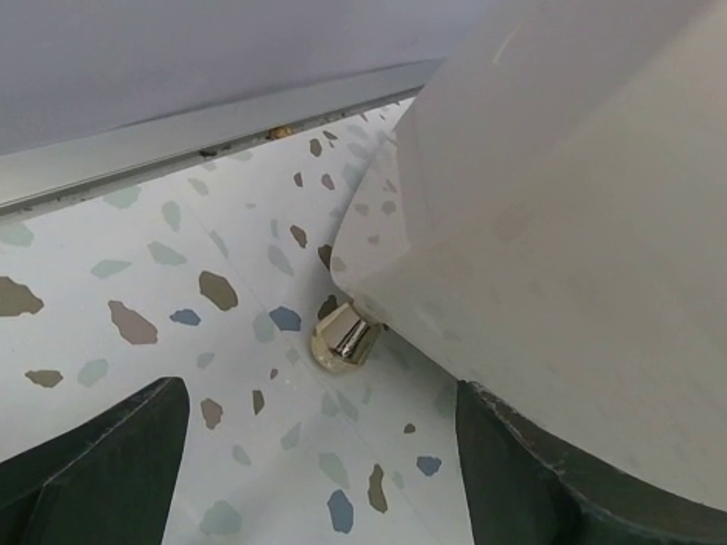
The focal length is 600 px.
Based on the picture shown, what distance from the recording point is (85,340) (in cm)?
19.7

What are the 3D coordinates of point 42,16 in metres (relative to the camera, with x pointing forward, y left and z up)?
(0.193, 0.104, 0.083)

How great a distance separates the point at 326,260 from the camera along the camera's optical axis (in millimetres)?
292

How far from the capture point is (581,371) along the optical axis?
17.9 cm

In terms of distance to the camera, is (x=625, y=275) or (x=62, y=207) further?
(x=62, y=207)

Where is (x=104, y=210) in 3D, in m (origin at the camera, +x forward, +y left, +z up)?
(0.226, 0.098, 0.023)

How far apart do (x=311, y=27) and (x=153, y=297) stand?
0.191 m

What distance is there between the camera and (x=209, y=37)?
27.2 centimetres

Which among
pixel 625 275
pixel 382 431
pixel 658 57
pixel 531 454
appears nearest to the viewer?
pixel 531 454

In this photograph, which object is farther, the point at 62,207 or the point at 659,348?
the point at 62,207

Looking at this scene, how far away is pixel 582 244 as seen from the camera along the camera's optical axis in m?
0.153

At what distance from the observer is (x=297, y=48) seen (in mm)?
343

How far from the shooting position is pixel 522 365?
0.627 ft

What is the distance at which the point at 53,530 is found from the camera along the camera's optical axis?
0.078 metres

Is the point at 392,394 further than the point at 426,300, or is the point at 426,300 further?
the point at 392,394

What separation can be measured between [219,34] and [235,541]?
0.705 feet

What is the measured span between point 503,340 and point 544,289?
2.8cm

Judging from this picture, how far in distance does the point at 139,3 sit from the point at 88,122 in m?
0.057

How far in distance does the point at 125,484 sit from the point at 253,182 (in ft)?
0.659

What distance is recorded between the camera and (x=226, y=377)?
0.736 ft

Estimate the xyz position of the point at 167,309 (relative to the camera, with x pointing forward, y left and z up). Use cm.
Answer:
(22.3, 7.3, -1.4)

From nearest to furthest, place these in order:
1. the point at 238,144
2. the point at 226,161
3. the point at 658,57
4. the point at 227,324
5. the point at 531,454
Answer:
the point at 531,454
the point at 658,57
the point at 227,324
the point at 226,161
the point at 238,144

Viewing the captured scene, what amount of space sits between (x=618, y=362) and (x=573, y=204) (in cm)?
5.2
